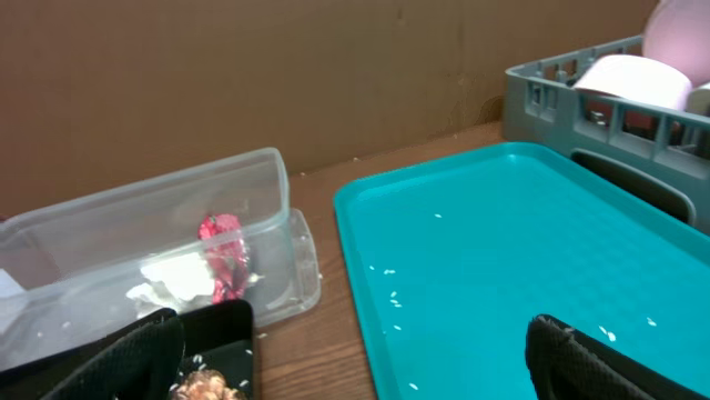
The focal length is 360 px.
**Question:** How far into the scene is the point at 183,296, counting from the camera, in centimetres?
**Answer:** Roughly 30.8 centimetres from the viewpoint.

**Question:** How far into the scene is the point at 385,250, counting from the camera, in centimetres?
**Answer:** Roughly 38.9 centimetres from the viewpoint.

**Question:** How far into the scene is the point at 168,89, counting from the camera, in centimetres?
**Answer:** Roughly 52.3 centimetres from the viewpoint.

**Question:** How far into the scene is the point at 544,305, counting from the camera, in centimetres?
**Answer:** Roughly 28.8 centimetres from the viewpoint.

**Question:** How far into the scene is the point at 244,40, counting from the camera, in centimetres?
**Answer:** Roughly 51.2 centimetres from the viewpoint.

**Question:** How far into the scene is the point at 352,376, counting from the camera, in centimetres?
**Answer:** Roughly 27.2 centimetres from the viewpoint.

